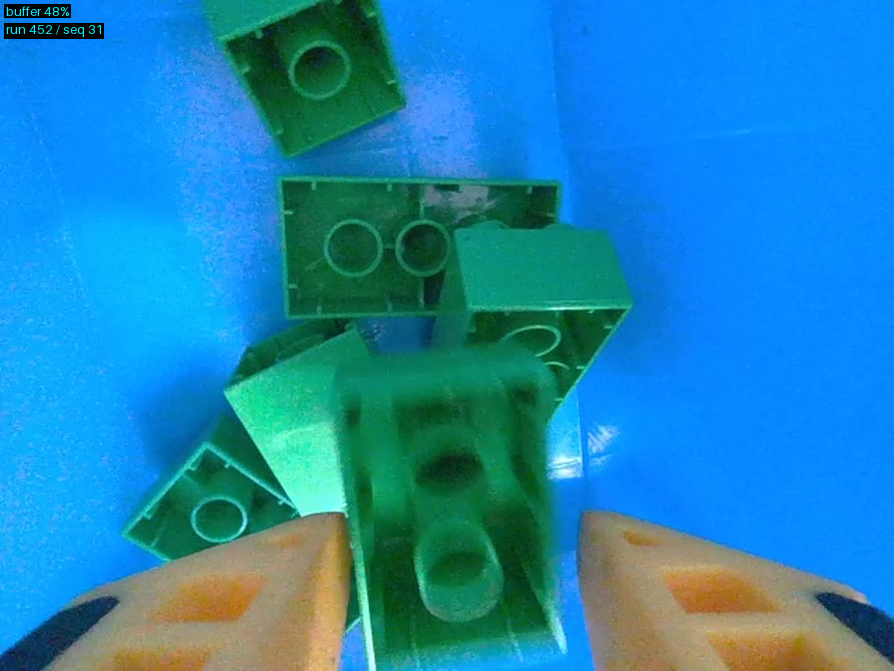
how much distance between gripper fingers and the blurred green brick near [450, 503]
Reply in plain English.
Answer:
The fingertips are 17 millimeters from the blurred green brick near [450, 503].
